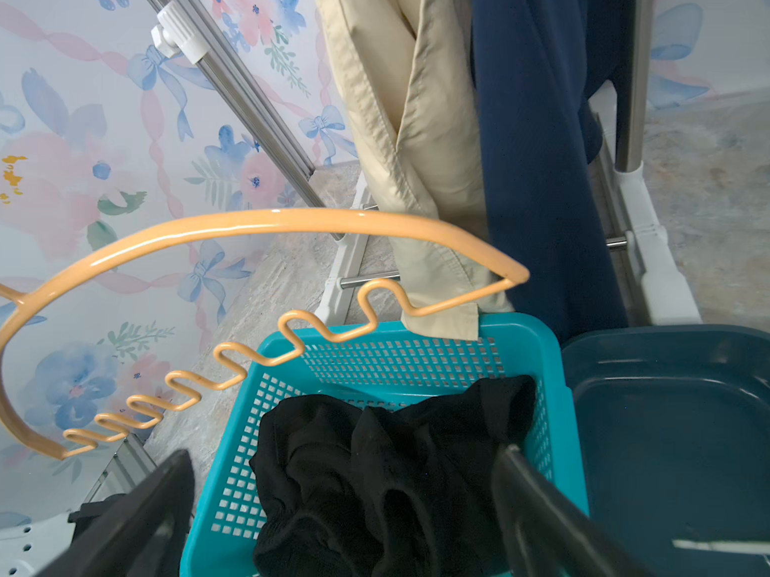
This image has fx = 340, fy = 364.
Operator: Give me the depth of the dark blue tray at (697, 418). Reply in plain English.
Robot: The depth of the dark blue tray at (697, 418) is 278 mm.
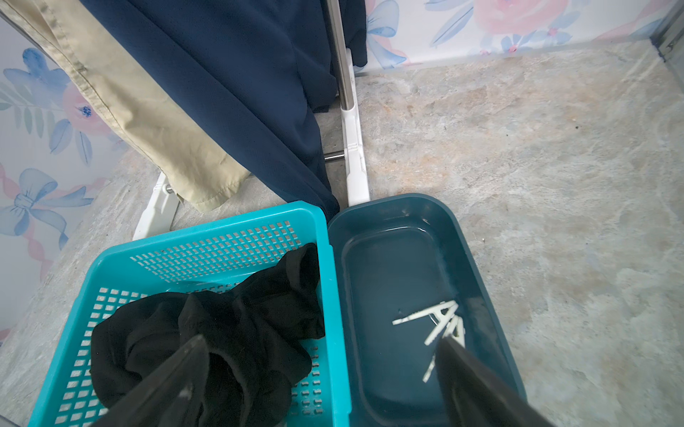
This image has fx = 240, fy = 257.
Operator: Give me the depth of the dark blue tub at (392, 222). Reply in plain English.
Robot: The depth of the dark blue tub at (392, 222) is 352 mm.
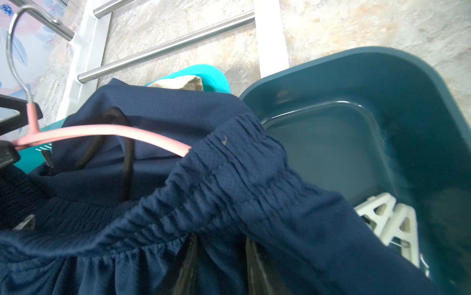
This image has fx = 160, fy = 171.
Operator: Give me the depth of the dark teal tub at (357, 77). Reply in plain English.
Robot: The depth of the dark teal tub at (357, 77) is 166 mm.
